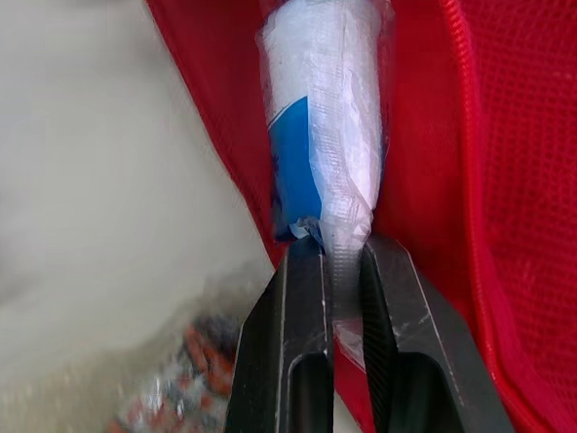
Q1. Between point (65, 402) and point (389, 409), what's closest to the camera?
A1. Point (389, 409).

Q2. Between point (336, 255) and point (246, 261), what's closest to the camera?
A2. Point (336, 255).

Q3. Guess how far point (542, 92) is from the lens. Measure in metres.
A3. 0.094 meters.

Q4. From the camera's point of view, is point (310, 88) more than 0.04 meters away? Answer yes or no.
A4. Yes.

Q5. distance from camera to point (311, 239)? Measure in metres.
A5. 0.083 meters.

